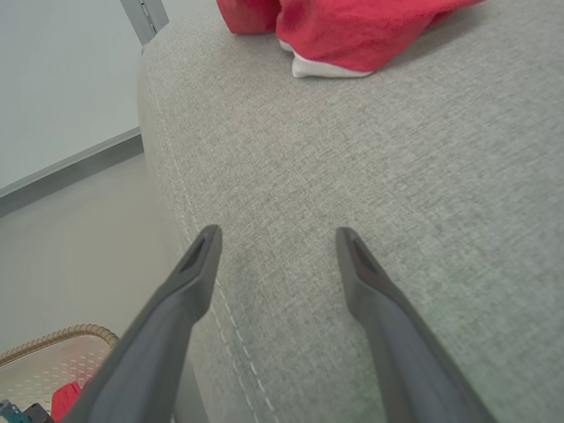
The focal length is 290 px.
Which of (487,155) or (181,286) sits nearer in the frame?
(181,286)

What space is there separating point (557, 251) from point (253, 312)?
9.6cm

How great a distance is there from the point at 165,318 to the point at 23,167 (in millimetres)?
823

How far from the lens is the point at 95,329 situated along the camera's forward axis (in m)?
0.306

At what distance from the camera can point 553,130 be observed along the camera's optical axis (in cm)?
10.3

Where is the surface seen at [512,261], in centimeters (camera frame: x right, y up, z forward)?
(6.6, -1.4, 8.4)

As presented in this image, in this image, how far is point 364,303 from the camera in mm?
78

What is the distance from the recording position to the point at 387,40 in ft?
0.434

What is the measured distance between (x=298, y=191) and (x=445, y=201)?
53 millimetres

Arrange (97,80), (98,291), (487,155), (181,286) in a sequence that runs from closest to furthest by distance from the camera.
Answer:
1. (181,286)
2. (487,155)
3. (98,291)
4. (97,80)

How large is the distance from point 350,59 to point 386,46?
0.017 m

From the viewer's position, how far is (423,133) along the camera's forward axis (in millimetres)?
115

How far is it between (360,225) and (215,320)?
0.233 ft

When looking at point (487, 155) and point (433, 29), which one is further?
point (433, 29)

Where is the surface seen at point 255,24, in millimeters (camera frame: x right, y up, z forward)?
(-18, 128, 193)

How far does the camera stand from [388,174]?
0.360ft

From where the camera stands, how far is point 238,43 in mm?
207

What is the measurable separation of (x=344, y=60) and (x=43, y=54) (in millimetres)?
674

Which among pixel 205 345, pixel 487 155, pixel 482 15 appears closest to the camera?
pixel 487 155

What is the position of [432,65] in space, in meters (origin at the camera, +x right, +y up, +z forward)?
(0.071, 0.069, 0.137)

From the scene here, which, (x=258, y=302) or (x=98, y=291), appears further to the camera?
(x=98, y=291)

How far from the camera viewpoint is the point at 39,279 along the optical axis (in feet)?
1.812

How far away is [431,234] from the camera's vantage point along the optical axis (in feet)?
0.309
